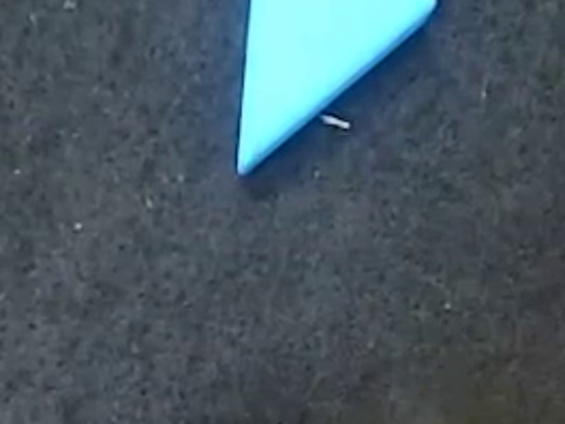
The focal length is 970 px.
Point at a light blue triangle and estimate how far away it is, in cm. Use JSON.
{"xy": [317, 5], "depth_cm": 13.4}
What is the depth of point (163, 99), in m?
0.14
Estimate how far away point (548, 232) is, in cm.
13.9
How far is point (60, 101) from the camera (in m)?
0.14
